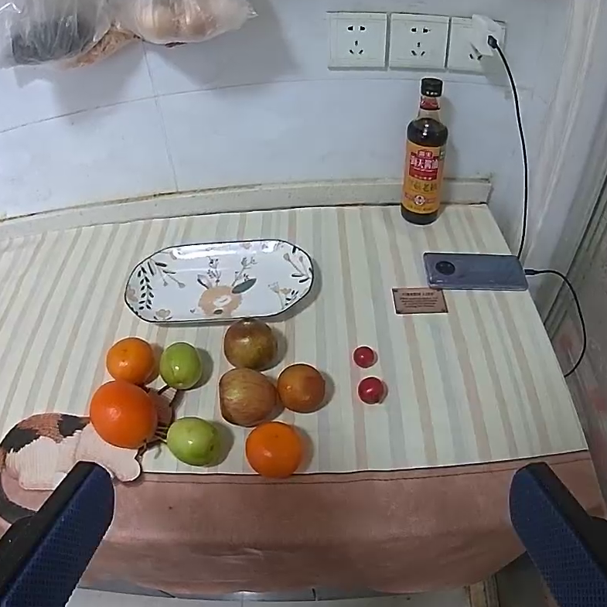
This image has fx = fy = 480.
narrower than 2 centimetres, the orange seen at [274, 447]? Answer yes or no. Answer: no
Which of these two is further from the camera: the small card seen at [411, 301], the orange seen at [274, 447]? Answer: the small card
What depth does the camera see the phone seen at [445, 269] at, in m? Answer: approximately 0.684 metres
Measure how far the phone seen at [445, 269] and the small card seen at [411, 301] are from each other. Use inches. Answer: approximately 3.2 inches
